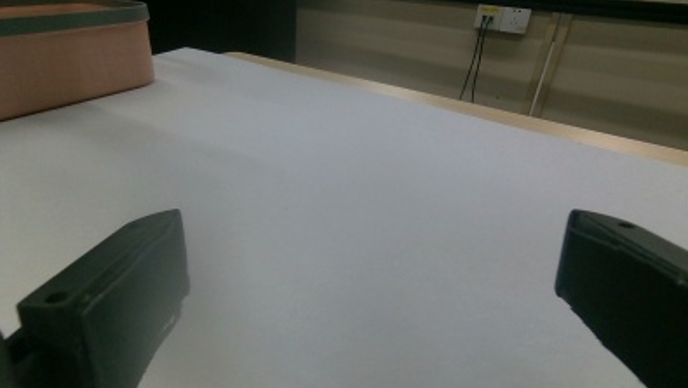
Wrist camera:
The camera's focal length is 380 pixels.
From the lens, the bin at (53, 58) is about 36.9 cm away.
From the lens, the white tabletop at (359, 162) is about 32.1 cm away.
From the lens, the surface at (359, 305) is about 19.6 cm away.
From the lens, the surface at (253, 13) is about 133.3 cm away.
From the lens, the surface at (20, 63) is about 34.9 cm away.
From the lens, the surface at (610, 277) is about 8.1 cm away.
